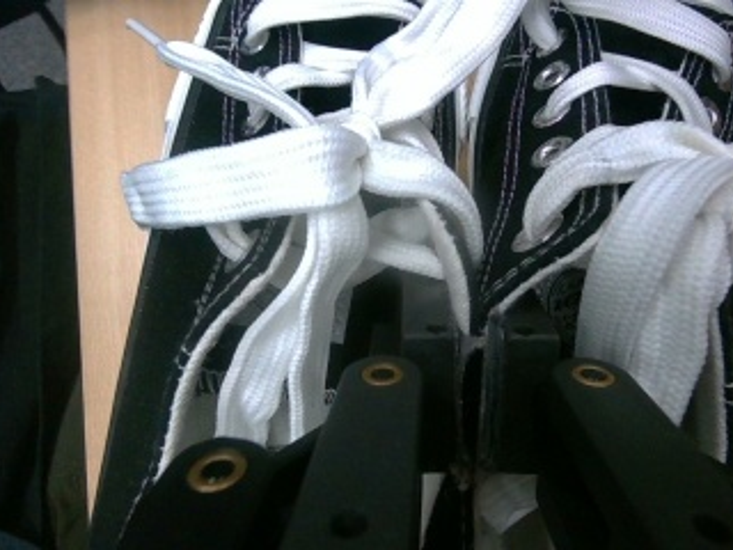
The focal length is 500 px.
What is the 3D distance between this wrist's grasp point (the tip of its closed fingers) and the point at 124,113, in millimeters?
292

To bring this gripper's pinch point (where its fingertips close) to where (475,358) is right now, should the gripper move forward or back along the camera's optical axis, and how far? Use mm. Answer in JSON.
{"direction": "back", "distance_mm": 22}

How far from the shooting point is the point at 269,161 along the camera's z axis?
83 mm

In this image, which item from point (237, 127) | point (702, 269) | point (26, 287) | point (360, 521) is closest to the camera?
point (360, 521)

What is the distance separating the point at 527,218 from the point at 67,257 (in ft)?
1.051

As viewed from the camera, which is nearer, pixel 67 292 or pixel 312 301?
pixel 312 301

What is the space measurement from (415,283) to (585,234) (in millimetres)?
33

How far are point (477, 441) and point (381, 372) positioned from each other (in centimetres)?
2.4

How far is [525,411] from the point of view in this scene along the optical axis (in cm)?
7.8

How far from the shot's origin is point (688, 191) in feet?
0.255

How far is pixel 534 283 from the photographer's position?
0.298 ft

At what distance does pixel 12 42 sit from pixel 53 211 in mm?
972

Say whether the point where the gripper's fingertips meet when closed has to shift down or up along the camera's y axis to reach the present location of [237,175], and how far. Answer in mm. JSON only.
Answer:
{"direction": "up", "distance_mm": 23}

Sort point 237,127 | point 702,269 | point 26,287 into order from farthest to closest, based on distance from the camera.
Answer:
point 26,287 > point 237,127 > point 702,269

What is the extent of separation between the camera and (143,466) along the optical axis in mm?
108

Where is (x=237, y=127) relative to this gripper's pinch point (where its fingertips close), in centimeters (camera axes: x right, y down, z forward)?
(-5.2, -4.5, 2.2)

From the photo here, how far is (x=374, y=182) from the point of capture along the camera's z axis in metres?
0.088

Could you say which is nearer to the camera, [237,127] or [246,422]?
[246,422]

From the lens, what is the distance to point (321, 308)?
90 millimetres

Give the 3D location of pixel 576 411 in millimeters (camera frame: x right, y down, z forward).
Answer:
(28, 18, 63)

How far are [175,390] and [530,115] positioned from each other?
10.1cm

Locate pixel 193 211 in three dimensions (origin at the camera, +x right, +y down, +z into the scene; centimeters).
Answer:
(-2.9, -1.1, 8.8)

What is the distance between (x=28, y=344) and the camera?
31.9cm

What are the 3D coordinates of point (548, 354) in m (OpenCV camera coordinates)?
(0.029, 0.013, 0.077)

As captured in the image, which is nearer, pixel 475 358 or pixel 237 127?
pixel 475 358

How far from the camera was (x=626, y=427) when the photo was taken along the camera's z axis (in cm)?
5.9

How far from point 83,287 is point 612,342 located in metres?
0.287
